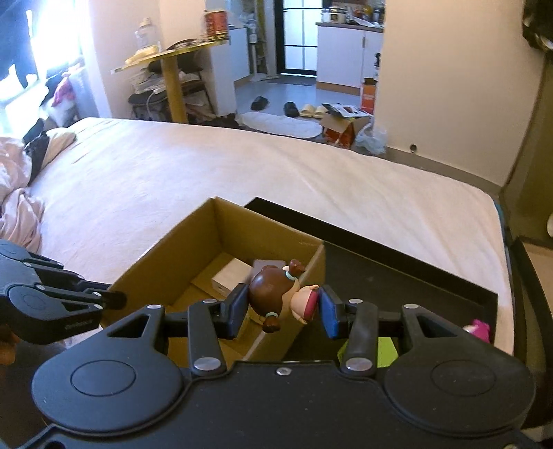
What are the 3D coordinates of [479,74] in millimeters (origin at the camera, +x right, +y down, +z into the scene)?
(1030, -811, 870)

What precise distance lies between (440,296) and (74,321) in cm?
41.7

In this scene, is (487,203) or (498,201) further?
(498,201)

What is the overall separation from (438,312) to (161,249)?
0.361 meters

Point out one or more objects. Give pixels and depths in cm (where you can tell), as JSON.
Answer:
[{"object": "brown-haired doll figurine", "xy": [277, 290], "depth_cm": 13.3}, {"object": "pink toy", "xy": [478, 330]}, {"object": "black tray", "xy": [397, 276], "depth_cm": 34.0}]

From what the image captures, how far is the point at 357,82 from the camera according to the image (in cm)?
226.8

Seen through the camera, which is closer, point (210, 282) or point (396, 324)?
point (396, 324)

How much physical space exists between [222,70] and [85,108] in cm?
133.3

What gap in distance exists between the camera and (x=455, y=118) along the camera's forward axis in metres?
1.115

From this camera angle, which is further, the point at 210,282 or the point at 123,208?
the point at 123,208

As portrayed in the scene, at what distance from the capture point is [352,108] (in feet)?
4.903

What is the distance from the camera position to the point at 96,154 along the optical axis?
70.1 cm

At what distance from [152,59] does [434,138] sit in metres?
1.475

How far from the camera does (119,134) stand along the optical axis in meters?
0.803

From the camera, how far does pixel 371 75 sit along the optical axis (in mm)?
2146

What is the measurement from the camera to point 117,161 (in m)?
0.642

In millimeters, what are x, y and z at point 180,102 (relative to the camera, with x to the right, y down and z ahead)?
(-498, -615, 1075)

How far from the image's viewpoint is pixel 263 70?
9.586ft
